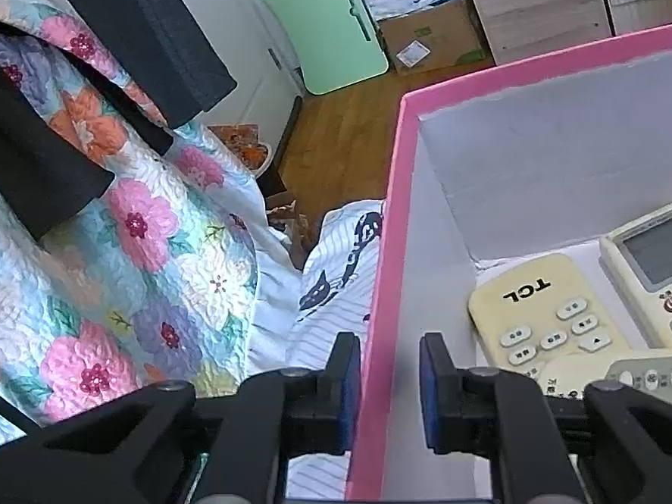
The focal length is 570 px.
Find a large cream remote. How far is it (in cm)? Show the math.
Pixel: (539, 312)
Endpoints: (482, 343), (597, 298)
Span in pixels = √((597 - 482)² + (343 - 298)²) = 123 px
True span ≈ 5.6 cm
Depth = focal length · true span / span in pixels = 570 · 5.6 / 123 = 26.0 cm
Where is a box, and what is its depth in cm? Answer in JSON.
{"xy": [443, 35], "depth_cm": 204.2}
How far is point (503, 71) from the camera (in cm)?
22.5
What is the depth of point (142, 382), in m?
0.752
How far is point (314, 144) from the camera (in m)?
2.104
